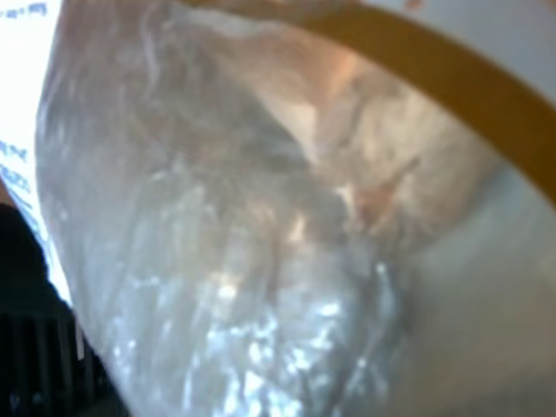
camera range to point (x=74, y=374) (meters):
0.123
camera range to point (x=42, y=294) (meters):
0.118
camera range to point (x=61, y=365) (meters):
0.122
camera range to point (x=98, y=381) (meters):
0.126
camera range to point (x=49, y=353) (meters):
0.120
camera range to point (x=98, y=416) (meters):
0.125
